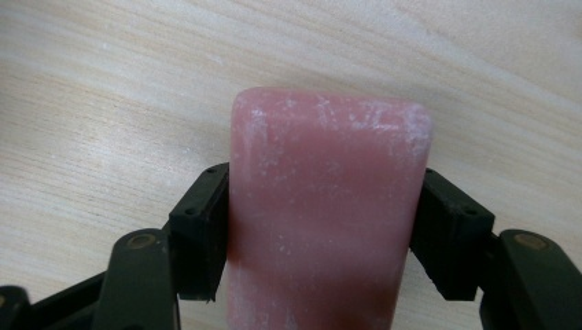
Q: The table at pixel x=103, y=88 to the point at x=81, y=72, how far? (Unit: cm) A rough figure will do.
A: 1 cm
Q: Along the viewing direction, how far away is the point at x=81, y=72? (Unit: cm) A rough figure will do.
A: 10 cm
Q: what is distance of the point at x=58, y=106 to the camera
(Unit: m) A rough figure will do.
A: 0.11 m
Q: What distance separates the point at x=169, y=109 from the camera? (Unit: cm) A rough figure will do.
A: 10 cm
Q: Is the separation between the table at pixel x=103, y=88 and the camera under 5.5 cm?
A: No
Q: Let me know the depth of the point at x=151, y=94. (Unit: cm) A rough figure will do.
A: 10 cm
